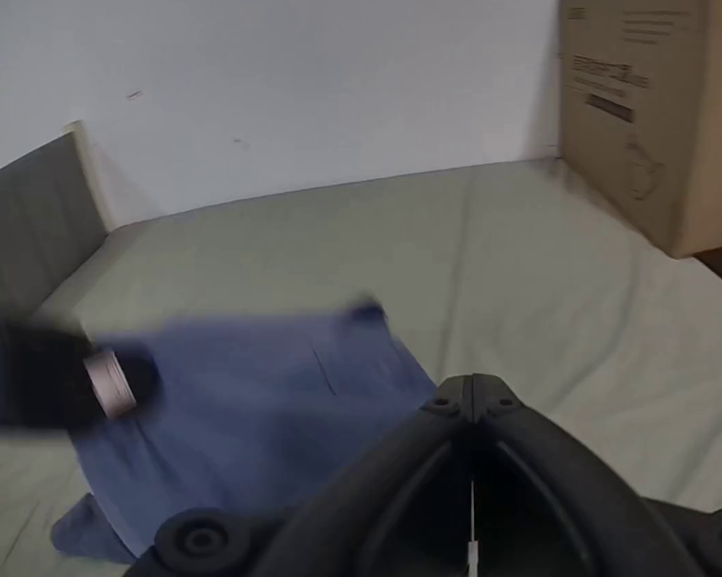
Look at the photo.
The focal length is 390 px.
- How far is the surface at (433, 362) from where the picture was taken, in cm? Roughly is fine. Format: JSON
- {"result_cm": 49}
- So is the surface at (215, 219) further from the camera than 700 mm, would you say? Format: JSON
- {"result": true}
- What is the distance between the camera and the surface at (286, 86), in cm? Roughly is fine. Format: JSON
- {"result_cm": 97}
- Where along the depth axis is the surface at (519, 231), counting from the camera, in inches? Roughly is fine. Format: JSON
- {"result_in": 27}
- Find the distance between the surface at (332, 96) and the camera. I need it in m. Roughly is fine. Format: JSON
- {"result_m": 0.97}
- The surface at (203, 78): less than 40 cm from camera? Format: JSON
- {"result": false}
